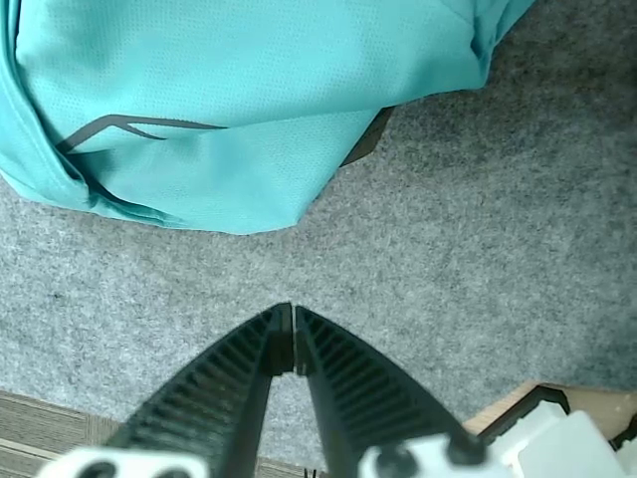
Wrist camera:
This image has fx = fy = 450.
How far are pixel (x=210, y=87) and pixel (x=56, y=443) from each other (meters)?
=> about 1.157 m
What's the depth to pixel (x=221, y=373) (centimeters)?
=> about 10.1 cm
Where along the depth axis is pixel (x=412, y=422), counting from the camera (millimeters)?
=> about 85 mm
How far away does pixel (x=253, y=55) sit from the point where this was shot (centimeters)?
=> about 14.9 cm
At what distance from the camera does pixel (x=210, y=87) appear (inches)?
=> about 6.1 in
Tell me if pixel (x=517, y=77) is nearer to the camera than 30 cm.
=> yes
